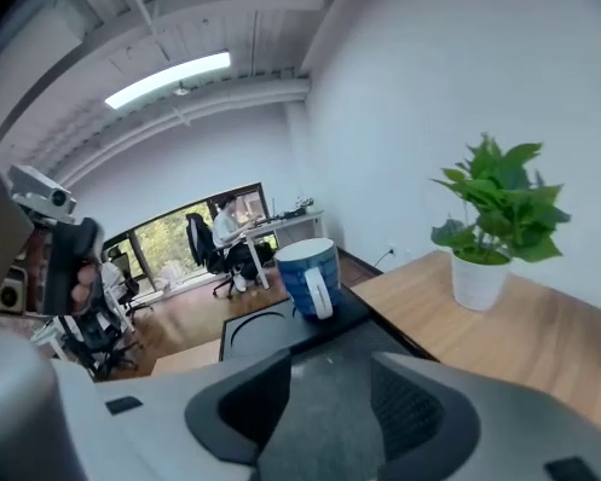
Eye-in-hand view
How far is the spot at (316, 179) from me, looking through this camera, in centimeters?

278.0 centimeters

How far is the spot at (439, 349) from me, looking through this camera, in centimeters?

17.8 centimeters

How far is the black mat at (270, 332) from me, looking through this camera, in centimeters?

22.3 centimeters

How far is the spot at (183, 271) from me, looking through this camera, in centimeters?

328.9 centimeters

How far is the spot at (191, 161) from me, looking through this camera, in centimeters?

280.5 centimeters

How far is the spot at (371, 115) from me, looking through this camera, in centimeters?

130.2 centimeters

